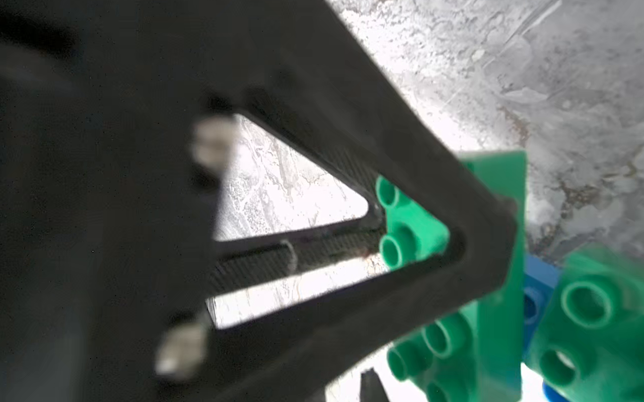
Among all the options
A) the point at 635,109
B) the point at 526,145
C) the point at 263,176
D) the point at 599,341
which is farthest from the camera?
the point at 263,176

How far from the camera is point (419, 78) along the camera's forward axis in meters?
0.152

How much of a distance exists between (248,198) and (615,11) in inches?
10.06

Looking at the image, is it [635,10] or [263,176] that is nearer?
[635,10]

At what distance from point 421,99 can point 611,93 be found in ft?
0.231

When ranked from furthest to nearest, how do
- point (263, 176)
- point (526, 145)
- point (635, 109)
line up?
point (263, 176) → point (526, 145) → point (635, 109)

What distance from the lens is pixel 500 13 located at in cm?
12.3

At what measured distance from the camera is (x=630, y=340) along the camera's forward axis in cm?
6.8

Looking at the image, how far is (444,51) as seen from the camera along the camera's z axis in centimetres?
14.1

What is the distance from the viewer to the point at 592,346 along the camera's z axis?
7.3cm

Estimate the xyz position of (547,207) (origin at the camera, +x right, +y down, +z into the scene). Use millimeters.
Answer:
(78, 2, 111)

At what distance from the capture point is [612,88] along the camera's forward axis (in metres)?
0.096

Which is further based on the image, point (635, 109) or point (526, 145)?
point (526, 145)

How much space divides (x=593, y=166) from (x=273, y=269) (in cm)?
10.3

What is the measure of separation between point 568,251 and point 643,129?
0.040m

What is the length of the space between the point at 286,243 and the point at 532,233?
0.087 metres

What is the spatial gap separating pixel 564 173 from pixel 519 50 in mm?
44

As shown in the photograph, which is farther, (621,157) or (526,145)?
(526,145)

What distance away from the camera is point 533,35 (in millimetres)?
114

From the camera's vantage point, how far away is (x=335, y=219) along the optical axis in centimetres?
20.1

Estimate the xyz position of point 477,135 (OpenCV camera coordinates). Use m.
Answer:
(0.062, -0.024, 0.131)

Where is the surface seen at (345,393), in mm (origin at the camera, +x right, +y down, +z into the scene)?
(14, 106, 199)

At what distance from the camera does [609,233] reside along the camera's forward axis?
9.8 cm
